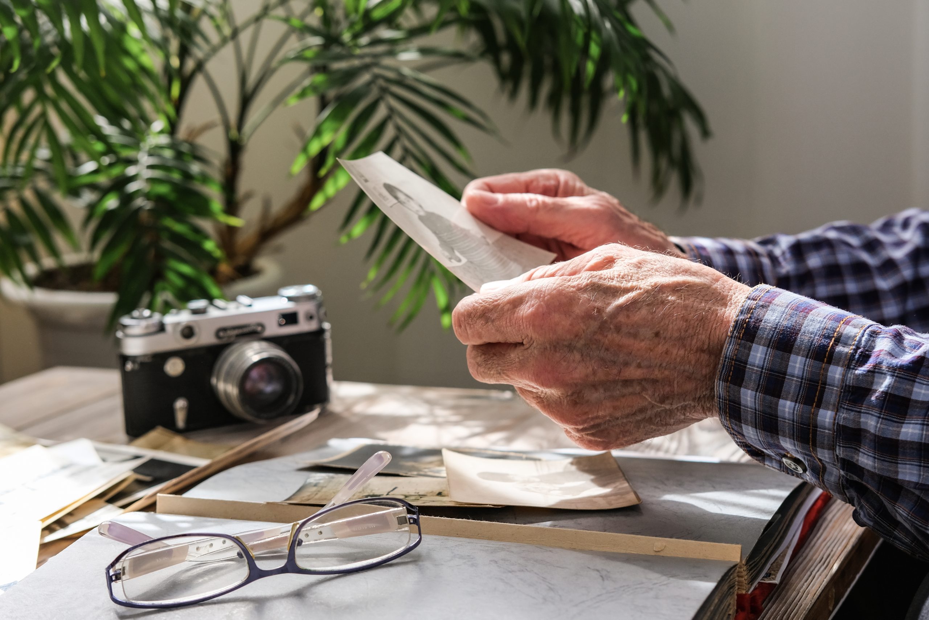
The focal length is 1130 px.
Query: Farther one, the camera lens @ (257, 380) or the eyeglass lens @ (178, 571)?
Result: the camera lens
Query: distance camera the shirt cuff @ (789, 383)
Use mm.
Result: 466 mm
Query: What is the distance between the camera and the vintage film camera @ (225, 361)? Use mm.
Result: 664 mm
